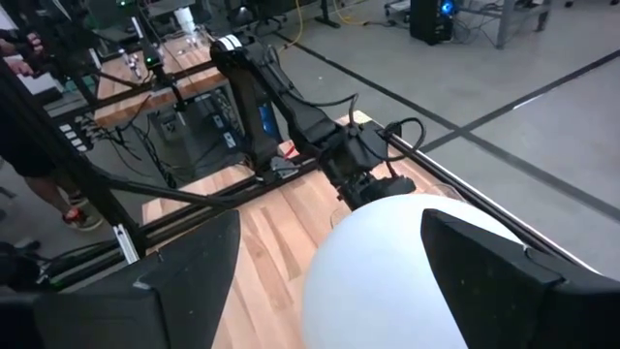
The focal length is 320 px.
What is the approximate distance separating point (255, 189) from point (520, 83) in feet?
8.60

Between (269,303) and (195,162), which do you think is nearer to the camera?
(269,303)

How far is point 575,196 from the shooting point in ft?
5.40

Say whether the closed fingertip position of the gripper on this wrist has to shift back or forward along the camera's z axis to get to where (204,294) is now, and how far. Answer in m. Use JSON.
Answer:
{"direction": "back", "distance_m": 0.028}

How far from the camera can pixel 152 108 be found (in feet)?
5.21

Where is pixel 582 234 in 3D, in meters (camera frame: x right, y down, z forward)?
(1.301, 0.297, 1.481)

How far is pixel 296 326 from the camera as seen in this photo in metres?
0.58

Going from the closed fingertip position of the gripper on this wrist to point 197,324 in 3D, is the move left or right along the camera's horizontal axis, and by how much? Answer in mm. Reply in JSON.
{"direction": "left", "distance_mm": 38}

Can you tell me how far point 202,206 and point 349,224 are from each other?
656 millimetres

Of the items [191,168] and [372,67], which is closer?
[191,168]

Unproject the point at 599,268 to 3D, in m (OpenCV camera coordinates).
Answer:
(1.257, 0.417, 1.351)

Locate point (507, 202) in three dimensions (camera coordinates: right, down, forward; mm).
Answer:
(1078, 166, 1700)

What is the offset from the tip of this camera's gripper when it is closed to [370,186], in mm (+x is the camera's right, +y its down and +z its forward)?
(89, 6, 399)

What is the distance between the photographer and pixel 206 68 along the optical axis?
68.57 inches

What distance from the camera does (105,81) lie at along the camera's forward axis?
5.906ft

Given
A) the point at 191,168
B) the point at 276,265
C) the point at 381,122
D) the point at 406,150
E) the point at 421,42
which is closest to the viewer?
the point at 276,265

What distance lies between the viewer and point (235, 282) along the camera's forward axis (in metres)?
0.68

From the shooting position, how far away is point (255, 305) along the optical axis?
0.63 meters

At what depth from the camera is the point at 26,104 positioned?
0.53 metres

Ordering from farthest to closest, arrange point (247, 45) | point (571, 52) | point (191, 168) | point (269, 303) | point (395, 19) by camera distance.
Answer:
point (395, 19) → point (571, 52) → point (191, 168) → point (269, 303) → point (247, 45)

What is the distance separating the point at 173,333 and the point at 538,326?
79mm

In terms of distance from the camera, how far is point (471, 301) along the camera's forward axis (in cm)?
9.0

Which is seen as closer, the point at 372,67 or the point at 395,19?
the point at 372,67

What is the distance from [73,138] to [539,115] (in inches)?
114.25

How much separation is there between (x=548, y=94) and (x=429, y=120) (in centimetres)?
91.4

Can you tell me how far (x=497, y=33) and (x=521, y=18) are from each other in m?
0.26

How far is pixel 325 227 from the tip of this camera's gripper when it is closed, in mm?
644
